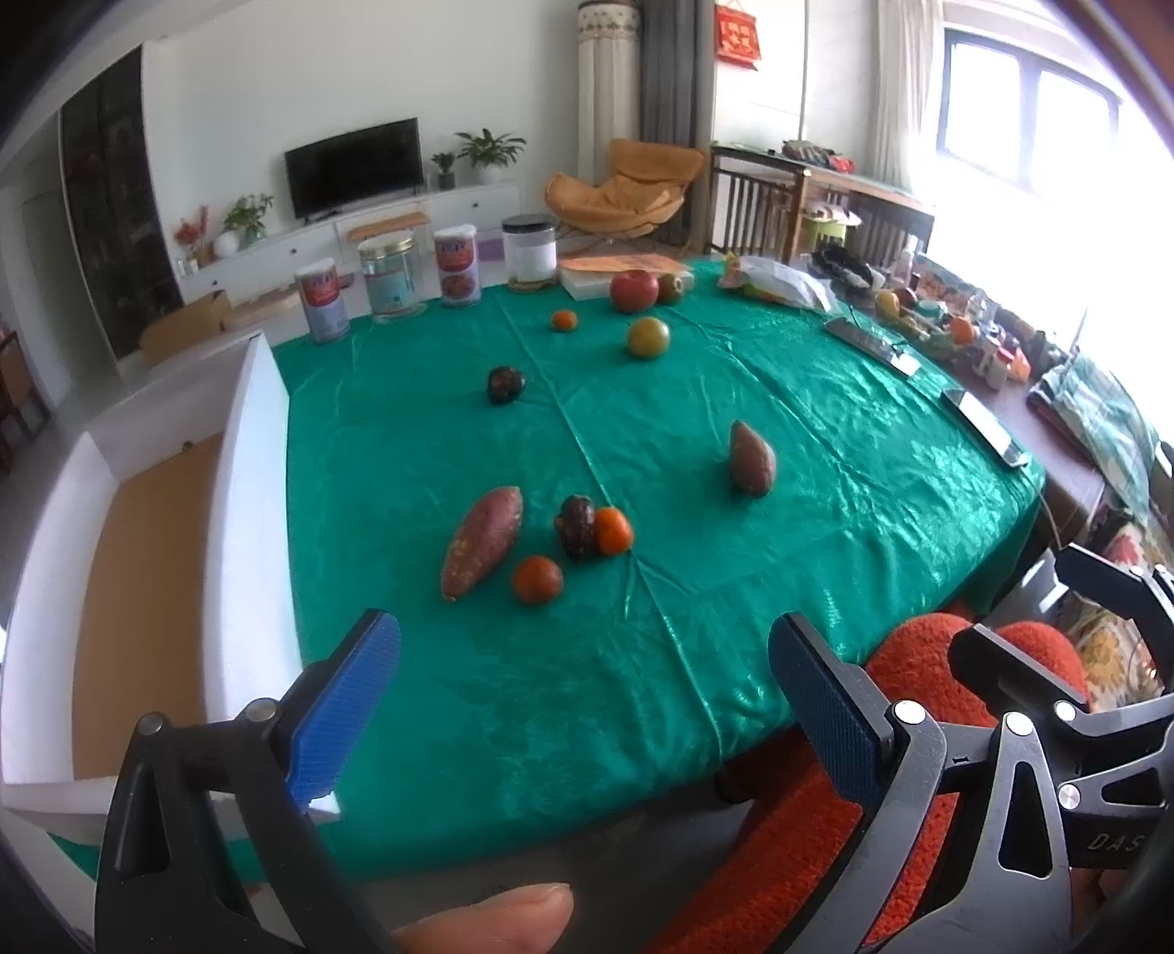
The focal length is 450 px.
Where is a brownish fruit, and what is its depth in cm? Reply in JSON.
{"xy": [486, 534], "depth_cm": 29.1}
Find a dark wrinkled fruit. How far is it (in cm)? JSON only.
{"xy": [577, 518], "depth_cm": 29.8}
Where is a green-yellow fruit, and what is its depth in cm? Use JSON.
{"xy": [650, 336], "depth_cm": 49.0}
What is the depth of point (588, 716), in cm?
23.7
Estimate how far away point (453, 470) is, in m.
0.380
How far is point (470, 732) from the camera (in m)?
0.228
